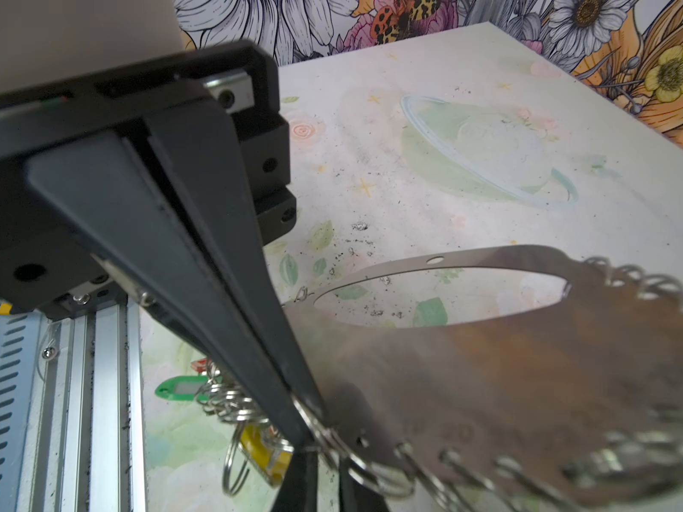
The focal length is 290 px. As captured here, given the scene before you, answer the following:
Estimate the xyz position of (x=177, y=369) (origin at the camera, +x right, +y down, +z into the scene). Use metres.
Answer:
(-0.148, 0.095, 0.246)

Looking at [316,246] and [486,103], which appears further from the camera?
[486,103]

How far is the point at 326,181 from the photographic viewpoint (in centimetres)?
37.6

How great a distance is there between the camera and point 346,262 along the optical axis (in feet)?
1.017

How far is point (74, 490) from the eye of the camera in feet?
0.649

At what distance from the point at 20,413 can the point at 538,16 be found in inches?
36.49

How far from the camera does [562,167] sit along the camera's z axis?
0.401 meters

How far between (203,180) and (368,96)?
0.475 metres

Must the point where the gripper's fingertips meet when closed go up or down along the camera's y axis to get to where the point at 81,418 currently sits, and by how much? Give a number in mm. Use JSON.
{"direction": "down", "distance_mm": 73}

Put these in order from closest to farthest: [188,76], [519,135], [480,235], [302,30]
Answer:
[188,76], [480,235], [519,135], [302,30]

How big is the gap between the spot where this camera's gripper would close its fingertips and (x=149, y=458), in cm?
20.9

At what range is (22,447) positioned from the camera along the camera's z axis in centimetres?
20.9

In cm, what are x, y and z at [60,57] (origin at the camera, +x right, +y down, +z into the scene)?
(-7.0, -4.6, 7.0)

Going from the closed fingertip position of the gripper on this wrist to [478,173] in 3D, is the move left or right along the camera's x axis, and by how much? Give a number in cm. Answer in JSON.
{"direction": "right", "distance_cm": 18.3}

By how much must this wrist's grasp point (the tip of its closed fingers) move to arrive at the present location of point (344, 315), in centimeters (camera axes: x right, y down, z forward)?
(0.8, 0.0, 18.6)

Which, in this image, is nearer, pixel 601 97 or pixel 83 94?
pixel 83 94

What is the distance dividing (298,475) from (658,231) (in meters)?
0.468

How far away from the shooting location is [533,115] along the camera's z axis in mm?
461

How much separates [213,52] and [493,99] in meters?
0.513

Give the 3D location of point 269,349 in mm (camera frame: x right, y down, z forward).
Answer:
(-17, 20, 64)

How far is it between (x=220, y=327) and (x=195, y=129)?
0.154 feet

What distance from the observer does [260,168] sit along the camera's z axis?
0.113 meters

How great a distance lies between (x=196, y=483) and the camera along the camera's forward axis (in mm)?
202

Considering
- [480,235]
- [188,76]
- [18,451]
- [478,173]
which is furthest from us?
[478,173]

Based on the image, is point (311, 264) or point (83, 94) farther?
point (311, 264)

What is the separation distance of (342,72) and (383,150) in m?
0.205

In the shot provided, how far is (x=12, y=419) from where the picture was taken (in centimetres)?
21.9
